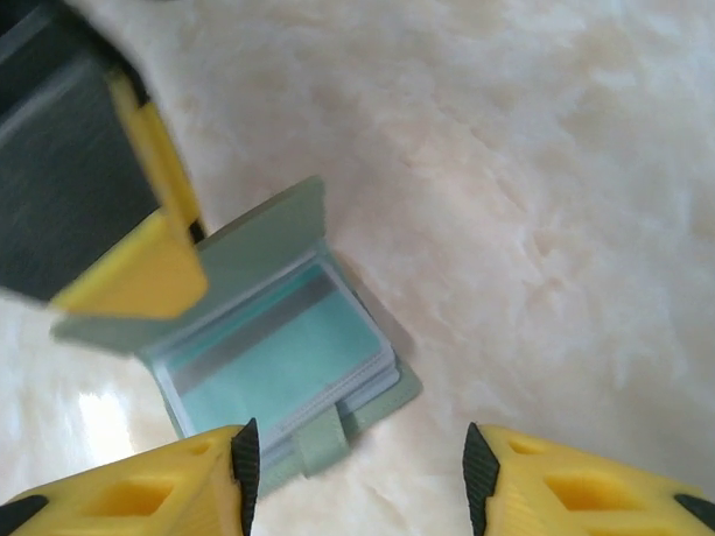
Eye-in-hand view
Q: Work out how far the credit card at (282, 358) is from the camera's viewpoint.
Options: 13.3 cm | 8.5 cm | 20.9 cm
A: 20.9 cm
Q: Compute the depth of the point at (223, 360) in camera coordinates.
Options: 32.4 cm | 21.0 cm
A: 21.0 cm
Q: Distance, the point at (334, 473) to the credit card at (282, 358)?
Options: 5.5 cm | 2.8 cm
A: 5.5 cm
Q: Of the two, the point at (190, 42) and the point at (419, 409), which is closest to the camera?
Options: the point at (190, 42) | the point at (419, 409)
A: the point at (419, 409)
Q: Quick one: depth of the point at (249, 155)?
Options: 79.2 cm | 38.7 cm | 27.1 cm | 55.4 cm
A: 27.1 cm
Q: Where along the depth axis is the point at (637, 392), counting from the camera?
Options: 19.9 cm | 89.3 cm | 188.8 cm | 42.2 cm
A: 19.9 cm
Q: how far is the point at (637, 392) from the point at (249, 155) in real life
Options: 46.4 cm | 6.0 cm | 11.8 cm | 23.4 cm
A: 23.4 cm
